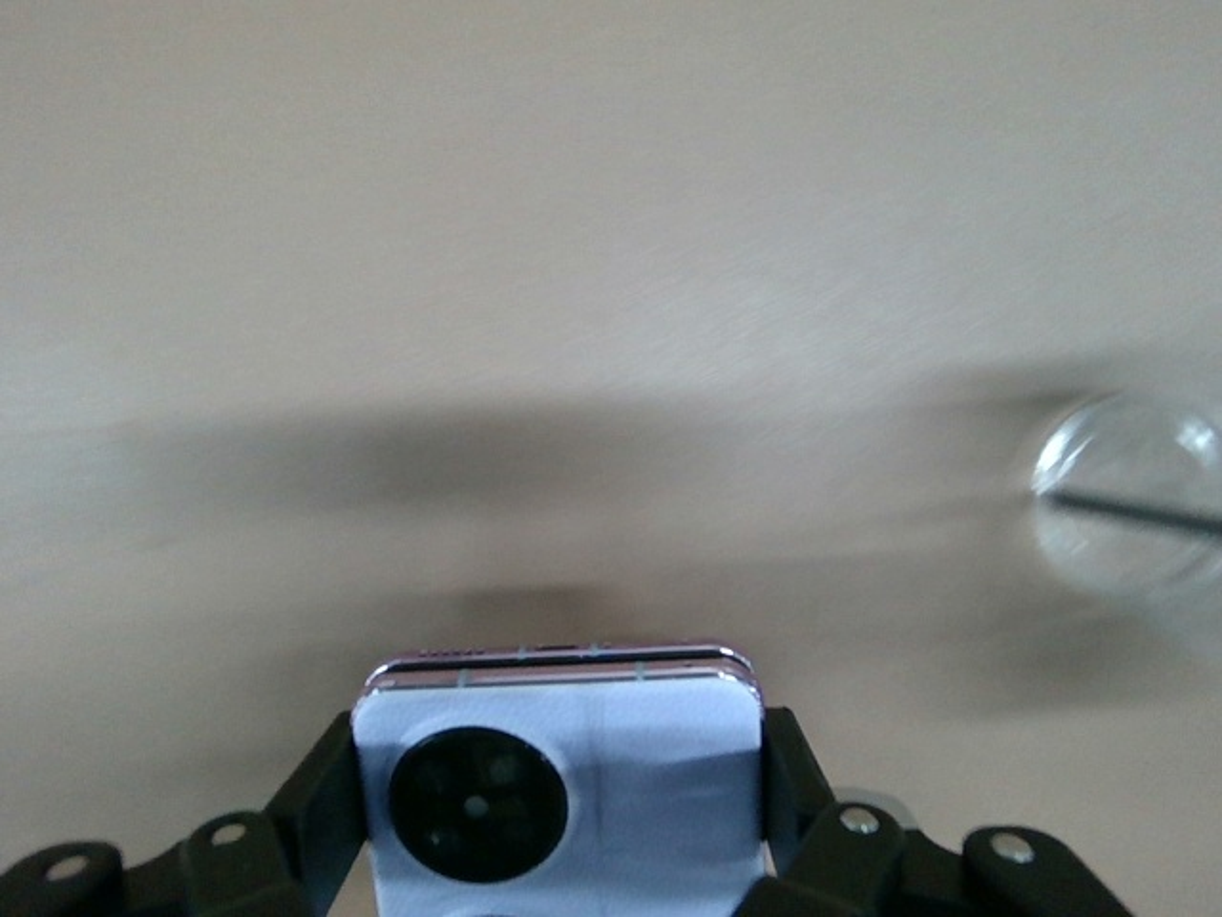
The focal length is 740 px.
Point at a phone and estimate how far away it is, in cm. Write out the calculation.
Pixel: (558, 793)
Opposite edges: (364, 783), (761, 778)
Size in the image = sqrt((761 - 364)^2 + (783 - 778)^2) = 397 px
Physical size: about 7.2 cm
Depth = focal length * physical size / size in the image = 740 * 7.2 / 397 = 13.4 cm
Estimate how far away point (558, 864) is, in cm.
13.4
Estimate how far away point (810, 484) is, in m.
0.213
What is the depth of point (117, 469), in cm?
21.6
